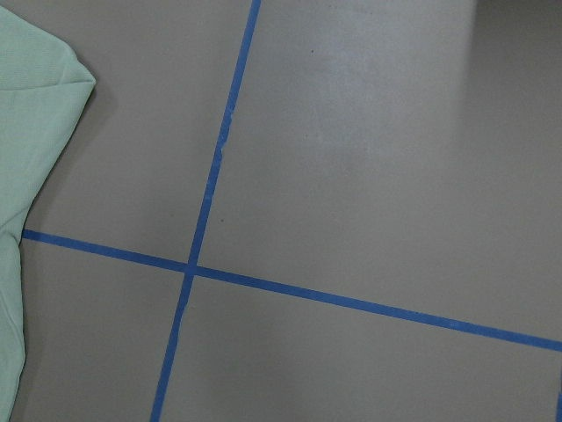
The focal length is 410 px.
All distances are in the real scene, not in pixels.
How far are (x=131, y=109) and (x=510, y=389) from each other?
498mm

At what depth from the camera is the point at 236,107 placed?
1.479 feet

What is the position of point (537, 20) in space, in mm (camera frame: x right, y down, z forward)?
(292, -216, 461)

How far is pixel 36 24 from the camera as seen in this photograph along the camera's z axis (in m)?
0.466

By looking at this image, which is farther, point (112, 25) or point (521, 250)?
point (112, 25)

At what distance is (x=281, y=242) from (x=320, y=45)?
22.7 centimetres

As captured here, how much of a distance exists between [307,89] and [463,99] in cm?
17.2

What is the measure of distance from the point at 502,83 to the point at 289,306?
1.115 ft

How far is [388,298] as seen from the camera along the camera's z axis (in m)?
0.424

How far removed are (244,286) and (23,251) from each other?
9.41 inches

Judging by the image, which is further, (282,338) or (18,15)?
(18,15)

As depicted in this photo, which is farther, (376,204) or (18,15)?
(18,15)

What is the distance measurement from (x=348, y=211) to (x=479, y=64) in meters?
0.224

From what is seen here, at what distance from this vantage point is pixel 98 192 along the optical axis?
17.31 inches

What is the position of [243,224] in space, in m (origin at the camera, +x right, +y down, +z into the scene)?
(-0.041, 0.016, 0.434)

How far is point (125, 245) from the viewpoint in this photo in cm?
43.2

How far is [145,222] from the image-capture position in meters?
0.435

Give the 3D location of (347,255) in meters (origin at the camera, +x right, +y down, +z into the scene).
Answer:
(0.069, 0.048, 0.429)

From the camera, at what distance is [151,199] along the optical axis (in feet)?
1.438

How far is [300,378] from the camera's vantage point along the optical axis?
41.4 cm

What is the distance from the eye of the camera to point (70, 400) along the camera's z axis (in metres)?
0.412
